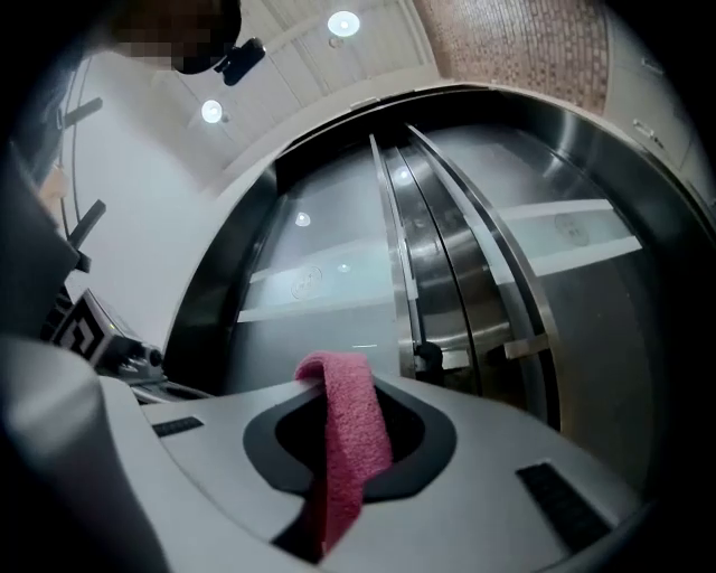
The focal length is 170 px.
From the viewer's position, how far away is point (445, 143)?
684mm

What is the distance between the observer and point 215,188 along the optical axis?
3022mm

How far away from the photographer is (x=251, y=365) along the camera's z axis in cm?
47.8

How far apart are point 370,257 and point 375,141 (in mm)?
743

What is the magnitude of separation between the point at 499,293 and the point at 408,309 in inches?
8.54

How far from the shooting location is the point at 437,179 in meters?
0.533

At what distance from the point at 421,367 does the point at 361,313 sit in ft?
0.700

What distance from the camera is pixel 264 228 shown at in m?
0.912

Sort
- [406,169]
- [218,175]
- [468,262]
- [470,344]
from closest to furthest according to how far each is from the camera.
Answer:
1. [470,344]
2. [468,262]
3. [406,169]
4. [218,175]

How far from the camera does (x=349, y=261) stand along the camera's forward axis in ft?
1.696

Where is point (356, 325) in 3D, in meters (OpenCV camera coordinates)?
(0.000, 0.097, 0.405)

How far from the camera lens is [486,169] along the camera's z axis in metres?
0.494

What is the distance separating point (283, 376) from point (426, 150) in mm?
1034

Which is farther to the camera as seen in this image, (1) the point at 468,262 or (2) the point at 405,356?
(1) the point at 468,262

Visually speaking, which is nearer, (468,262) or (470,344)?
(470,344)

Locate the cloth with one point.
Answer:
(349, 431)

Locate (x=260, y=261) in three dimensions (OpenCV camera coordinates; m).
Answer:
(-0.472, -0.120, 0.760)

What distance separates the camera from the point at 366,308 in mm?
417
